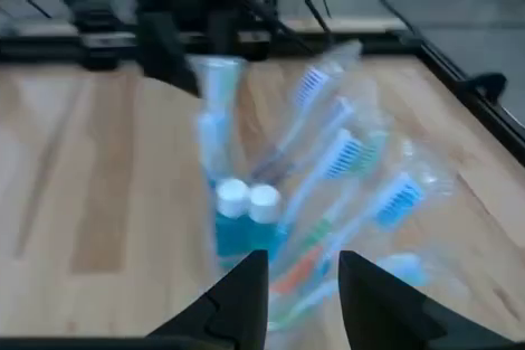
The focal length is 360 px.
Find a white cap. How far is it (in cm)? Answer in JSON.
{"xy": [265, 197], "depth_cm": 26.4}
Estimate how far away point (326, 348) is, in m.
0.287
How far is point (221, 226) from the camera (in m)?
0.278
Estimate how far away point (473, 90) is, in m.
0.556
